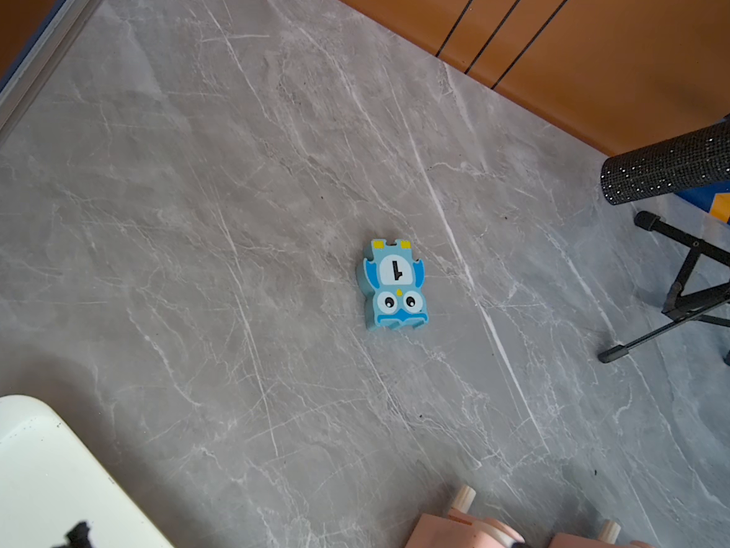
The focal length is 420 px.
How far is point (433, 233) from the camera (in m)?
0.384
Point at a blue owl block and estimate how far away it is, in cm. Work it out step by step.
Location: (389, 270)
Opposite edges: (388, 244), (394, 328)
Apparent size = √((394 - 388)² + (328 - 244)²) = 84 px
Actual size ≈ 6.6 cm
Depth = focal length × actual size / apparent size = 420 × 6.6 / 84 = 33.0 cm
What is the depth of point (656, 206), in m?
0.468
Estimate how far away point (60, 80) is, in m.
0.333
